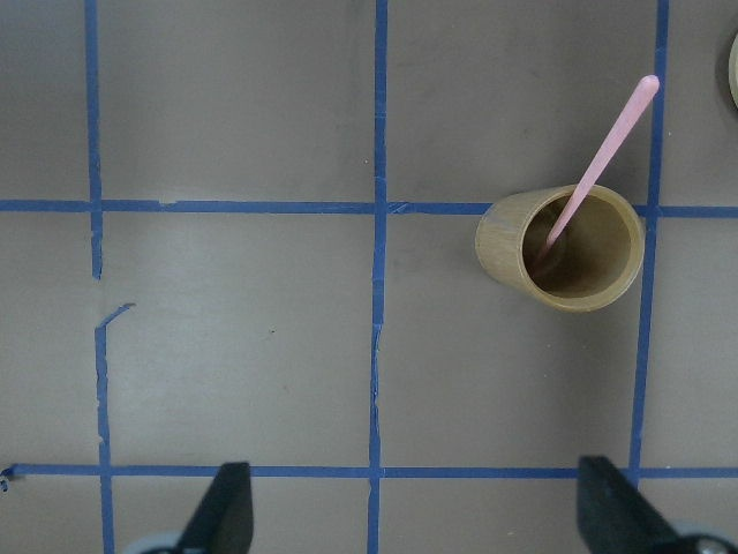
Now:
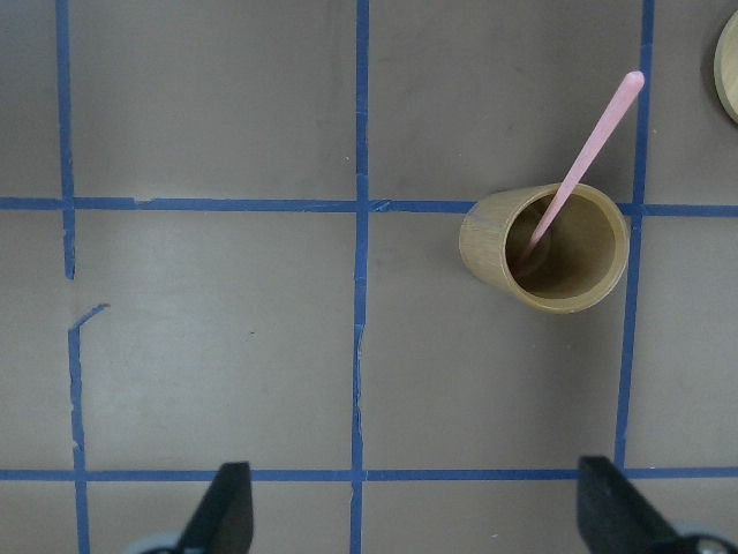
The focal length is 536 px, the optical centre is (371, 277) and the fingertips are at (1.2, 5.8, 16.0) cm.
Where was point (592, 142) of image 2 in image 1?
[607, 145]
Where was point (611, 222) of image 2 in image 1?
[627, 223]
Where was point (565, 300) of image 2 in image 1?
[581, 299]
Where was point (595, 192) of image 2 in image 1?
[611, 193]
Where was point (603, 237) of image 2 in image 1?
[619, 237]
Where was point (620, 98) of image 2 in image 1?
[636, 102]
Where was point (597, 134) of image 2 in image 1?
[613, 136]
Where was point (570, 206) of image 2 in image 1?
[586, 207]
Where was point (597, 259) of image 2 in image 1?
[612, 259]
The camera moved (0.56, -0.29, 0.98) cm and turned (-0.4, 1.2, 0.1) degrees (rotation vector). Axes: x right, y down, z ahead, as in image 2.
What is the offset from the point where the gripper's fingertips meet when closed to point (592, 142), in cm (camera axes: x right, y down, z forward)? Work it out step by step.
In image 1: (607, 145)
Lens distortion: small
Without the rotation = (607, 145) rotated by (0.4, -1.2, -0.1) degrees = (594, 142)
Shift in x = 594 − 592 = 2 px, too small to triangulate
Depth ≈ 28.4 cm
Right of the camera = (x − centre x) × depth ÷ focal length = (592 − 371) × 28.4 ÷ 536 = 11.7 cm
Down from the camera = (y − centre y) × depth ÷ focal length = (142 − 277) × 28.4 ÷ 536 = -7.2 cm
Offset = (right, down, depth) − fingertips = (11.7, -7.2, 28.4) − (1.2, 5.8, 16.0) = (10.5, -13.0, 12.4) cm
Between the fingers? no
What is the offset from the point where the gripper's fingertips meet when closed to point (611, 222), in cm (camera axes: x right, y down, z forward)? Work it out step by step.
In image 1: (627, 223)
Lens distortion: small
Without the rotation = (627, 223) rotated by (0.4, -1.2, -0.1) degrees = (613, 219)
Shift in y = 219 − 222 = -3 px, too small to triangulate
Depth ≈ 33.8 cm
Right of the camera = (x − centre x) × depth ÷ focal length = (611 − 371) × 33.8 ÷ 536 = 15.1 cm
Down from the camera = (y − centre y) × depth ÷ focal length = (222 − 277) × 33.8 ÷ 536 = -3.5 cm
Offset = (right, down, depth) − fingertips = (15.1, -3.5, 33.8) − (1.2, 5.8, 16.0) = (13.9, -9.3, 17.8) cm
Between the fingers? no
